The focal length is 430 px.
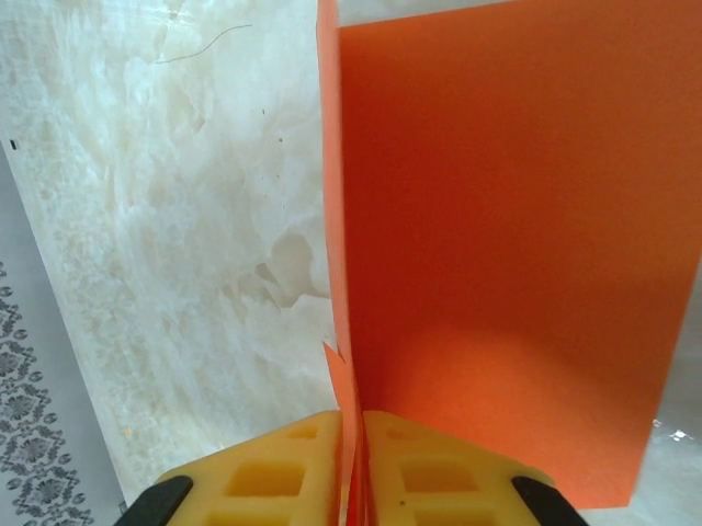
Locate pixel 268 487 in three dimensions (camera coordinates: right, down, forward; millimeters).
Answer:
(-14, 37, 72)

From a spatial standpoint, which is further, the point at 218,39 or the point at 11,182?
the point at 11,182

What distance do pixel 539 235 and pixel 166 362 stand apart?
270 millimetres

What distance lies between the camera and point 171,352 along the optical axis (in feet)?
0.92

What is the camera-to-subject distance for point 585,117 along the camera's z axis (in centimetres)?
8.1

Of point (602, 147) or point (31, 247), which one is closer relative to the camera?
point (602, 147)

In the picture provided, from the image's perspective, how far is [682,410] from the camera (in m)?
0.08

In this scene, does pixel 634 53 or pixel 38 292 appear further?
pixel 38 292

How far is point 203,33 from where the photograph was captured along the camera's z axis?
0.535 ft

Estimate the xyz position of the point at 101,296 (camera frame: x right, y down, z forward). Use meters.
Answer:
(-0.214, 0.025, 0.367)

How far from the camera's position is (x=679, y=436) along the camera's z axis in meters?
0.09

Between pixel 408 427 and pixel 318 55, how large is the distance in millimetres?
105

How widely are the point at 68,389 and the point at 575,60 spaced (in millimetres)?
666

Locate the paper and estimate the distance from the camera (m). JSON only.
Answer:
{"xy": [516, 241], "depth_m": 0.095}

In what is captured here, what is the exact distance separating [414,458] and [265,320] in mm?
125

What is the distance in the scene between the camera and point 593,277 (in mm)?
87

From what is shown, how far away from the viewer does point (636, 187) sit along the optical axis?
0.08m

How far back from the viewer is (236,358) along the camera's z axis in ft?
0.71
